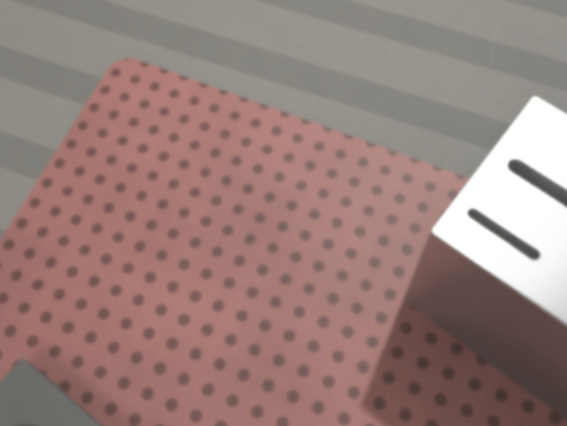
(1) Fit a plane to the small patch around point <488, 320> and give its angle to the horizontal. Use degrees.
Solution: 90
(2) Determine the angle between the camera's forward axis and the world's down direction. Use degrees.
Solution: 23
